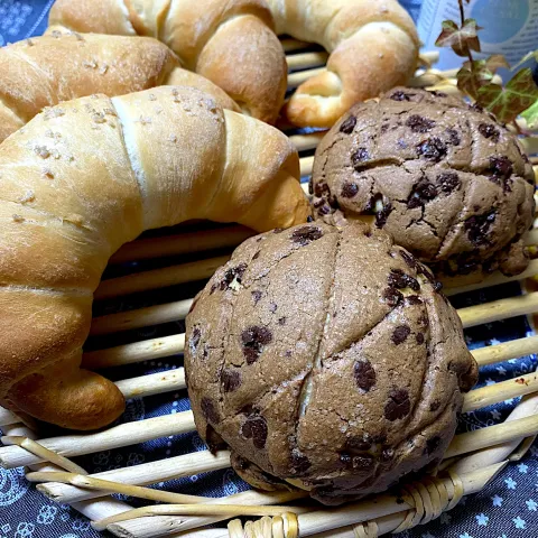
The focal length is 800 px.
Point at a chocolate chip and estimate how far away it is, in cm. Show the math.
Position in the image: (254, 342)
Edges: (247, 363), (261, 327)
Apparent size = √((261 - 247)² + (363 - 327)²) = 39 px
Actual size ≈ 1.4 cm
Distance from the camera = focal length × actual size / apparent size = 800 × 1.4 / 39 = 28.7 cm
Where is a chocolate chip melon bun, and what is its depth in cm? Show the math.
Position in the image: (326, 361)
Edges: (194, 305), (454, 417)
Apparent size = √((454 - 194)² + (417 - 305)²) = 283 px
Actual size ≈ 10.2 cm
Distance from the camera = focal length × actual size / apparent size = 800 × 10.2 / 283 = 28.8 cm
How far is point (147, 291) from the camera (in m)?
0.370
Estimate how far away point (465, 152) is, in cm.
32.7
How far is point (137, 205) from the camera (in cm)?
32.3
